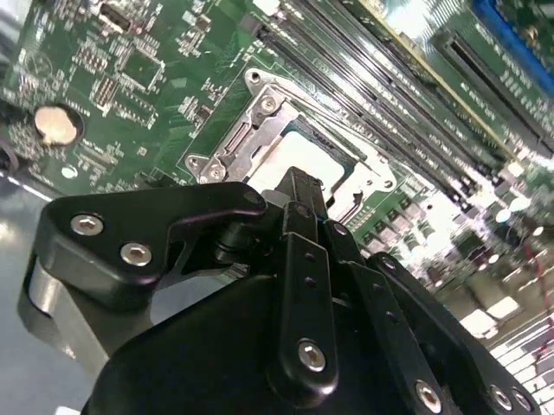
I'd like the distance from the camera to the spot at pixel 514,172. approximately 17.4 cm
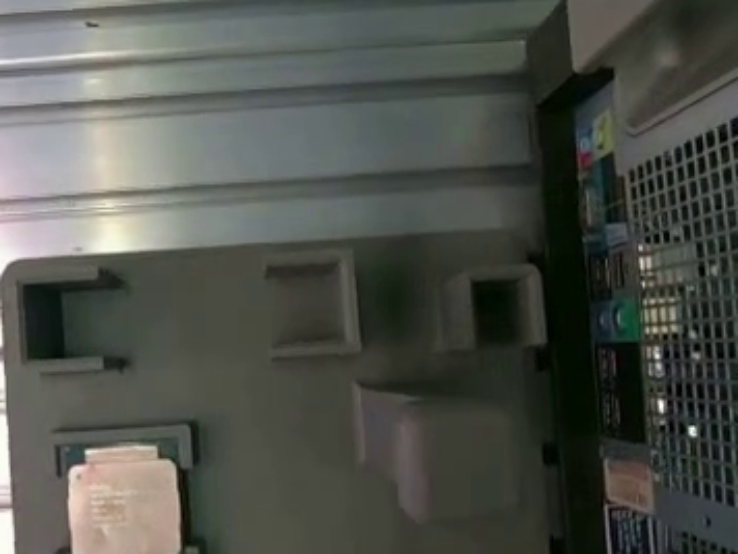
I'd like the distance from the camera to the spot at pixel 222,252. approximately 33.3 cm
